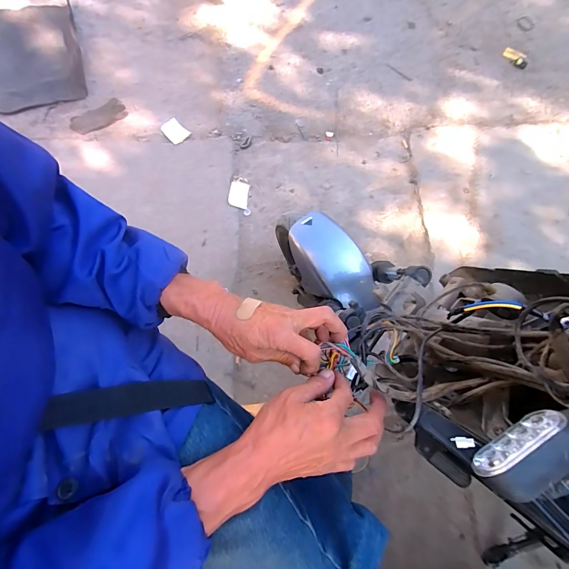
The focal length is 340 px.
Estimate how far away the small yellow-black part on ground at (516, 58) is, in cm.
136.7
